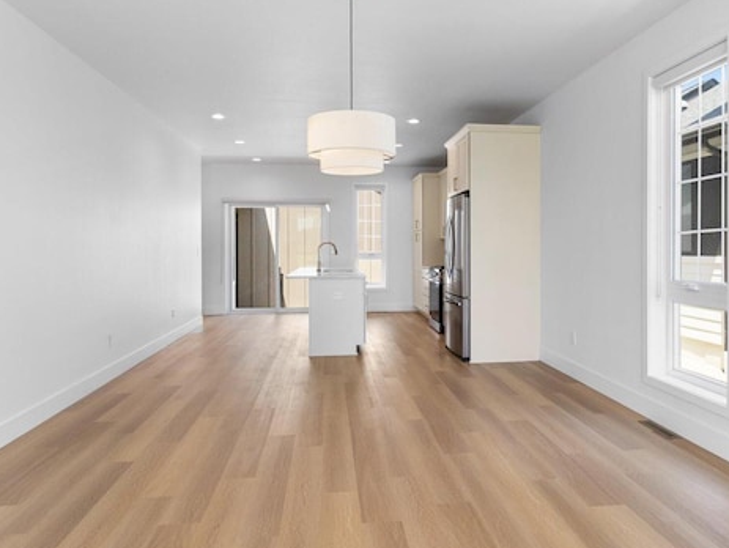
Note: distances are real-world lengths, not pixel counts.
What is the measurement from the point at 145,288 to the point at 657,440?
474cm

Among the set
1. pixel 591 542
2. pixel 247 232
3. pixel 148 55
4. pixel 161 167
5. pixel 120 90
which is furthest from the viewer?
pixel 247 232

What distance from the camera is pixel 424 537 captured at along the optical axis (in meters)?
2.04

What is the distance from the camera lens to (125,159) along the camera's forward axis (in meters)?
4.85

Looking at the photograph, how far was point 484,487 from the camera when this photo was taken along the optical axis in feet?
8.06

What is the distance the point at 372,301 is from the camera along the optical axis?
9.14 metres

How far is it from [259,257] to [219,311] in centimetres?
114

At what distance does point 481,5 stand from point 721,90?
59.0 inches

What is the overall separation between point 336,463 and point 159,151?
14.6 feet

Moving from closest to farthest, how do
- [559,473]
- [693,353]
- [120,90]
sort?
[559,473] < [693,353] < [120,90]

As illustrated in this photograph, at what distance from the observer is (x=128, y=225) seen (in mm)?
4905

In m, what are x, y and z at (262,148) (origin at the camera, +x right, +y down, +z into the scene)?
(-1.50, -1.85, 7.46)

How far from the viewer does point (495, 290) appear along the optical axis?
5.02m

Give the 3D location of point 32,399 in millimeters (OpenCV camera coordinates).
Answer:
(-2127, 798, 3367)

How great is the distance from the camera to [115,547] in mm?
2025

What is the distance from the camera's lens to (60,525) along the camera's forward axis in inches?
86.2

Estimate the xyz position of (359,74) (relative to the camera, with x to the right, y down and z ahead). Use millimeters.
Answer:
(-36, -1699, 4259)

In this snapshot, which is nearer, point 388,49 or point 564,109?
point 388,49

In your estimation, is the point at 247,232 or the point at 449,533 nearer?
the point at 449,533

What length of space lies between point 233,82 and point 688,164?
366 centimetres

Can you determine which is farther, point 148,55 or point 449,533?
point 148,55

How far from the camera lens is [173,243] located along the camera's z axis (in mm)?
6272

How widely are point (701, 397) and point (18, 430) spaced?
13.3 feet
